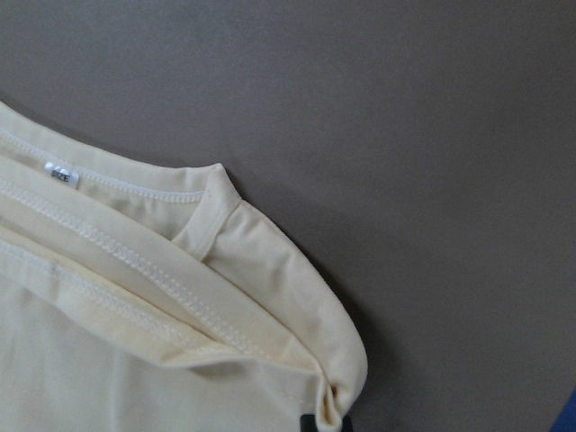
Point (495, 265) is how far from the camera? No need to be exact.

7 inches

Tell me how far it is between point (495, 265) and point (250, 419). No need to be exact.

5 inches

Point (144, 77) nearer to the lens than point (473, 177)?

no

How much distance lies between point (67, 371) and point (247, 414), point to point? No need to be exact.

4 inches

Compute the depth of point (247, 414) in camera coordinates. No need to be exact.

7 inches

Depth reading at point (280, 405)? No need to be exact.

7 inches

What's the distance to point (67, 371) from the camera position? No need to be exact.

8 inches

